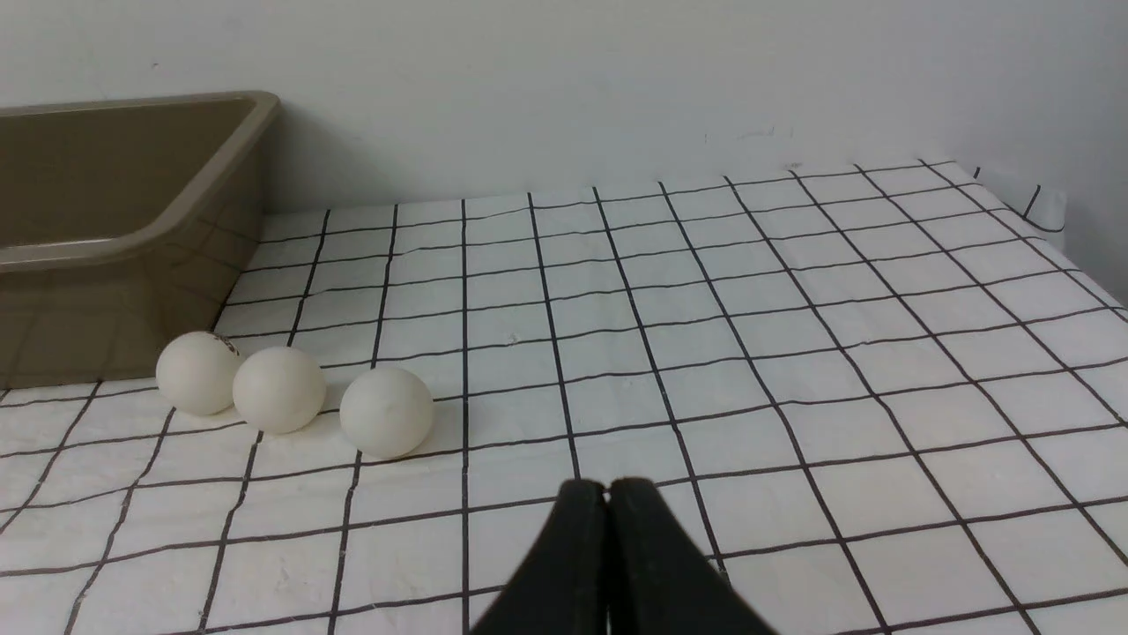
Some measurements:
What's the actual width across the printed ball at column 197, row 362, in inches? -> ~1.4 in
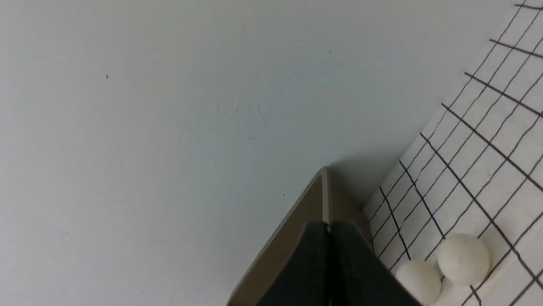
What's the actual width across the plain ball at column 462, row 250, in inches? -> ~1.6 in
